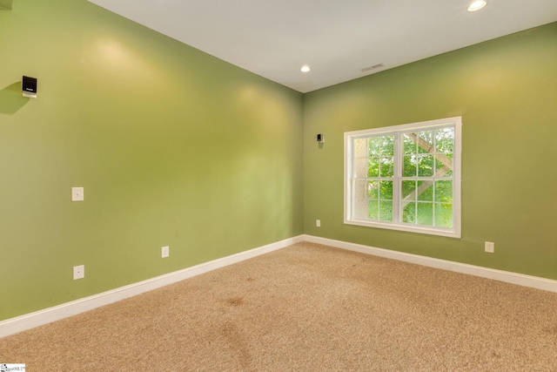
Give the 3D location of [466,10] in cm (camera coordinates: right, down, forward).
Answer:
(177, -166, 233)

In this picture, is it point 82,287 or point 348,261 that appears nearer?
point 82,287

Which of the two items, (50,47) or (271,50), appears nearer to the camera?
(50,47)

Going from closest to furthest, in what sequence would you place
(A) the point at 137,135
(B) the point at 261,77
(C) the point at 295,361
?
(C) the point at 295,361 < (A) the point at 137,135 < (B) the point at 261,77

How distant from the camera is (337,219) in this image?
4.23 meters

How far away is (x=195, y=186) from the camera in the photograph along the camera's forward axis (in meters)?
3.05

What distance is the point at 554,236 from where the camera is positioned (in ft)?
8.46

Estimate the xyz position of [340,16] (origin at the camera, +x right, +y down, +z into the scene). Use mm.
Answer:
(615, -1667, 2434)

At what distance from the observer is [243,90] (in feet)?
11.8

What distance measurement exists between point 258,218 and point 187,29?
2.59m

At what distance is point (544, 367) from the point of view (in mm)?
1529

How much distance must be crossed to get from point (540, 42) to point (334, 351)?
368 cm

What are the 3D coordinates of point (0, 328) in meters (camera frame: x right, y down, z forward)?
(-2.08, 1.06, 1.84)

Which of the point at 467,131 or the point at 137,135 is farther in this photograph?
the point at 467,131

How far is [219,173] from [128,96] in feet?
4.35

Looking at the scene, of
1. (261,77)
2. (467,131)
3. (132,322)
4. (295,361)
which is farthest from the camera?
(261,77)

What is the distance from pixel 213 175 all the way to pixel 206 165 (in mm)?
159

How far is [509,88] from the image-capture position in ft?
9.08

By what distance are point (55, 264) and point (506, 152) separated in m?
4.66

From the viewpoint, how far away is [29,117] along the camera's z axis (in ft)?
6.46

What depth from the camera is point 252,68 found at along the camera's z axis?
357 centimetres

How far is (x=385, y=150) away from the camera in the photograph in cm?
385

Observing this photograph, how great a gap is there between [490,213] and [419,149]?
3.77ft
